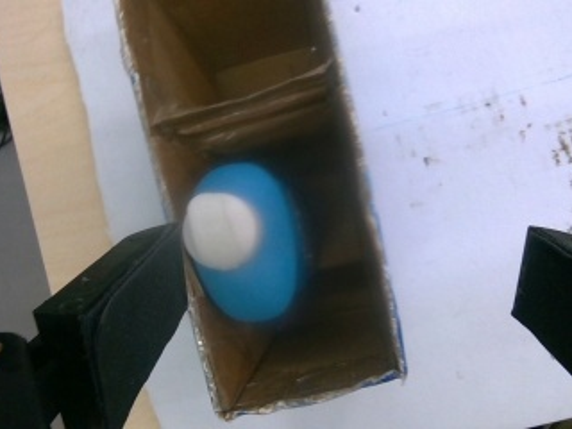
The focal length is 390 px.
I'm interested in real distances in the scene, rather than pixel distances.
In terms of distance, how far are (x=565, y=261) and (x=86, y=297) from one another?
0.090 meters

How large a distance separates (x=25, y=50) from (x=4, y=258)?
0.927 metres

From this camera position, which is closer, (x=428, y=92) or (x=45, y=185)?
(x=428, y=92)

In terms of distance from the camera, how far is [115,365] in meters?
0.069

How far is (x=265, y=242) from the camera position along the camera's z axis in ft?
0.590

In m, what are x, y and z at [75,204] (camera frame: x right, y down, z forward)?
(-0.210, -0.010, 0.402)

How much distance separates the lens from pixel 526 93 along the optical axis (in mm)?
338

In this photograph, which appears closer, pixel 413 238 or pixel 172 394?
pixel 413 238

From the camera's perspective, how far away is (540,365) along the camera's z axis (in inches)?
13.08

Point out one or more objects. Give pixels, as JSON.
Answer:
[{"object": "open cardboard box", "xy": [361, 269]}]

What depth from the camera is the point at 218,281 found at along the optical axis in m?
0.185

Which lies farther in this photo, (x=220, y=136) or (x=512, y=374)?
(x=512, y=374)

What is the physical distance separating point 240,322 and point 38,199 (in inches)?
11.27

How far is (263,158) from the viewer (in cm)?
35.3

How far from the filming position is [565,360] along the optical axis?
76 mm

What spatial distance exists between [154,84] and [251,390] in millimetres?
180

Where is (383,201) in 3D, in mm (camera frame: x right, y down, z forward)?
(89, -12, 351)

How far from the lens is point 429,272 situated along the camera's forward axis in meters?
0.345
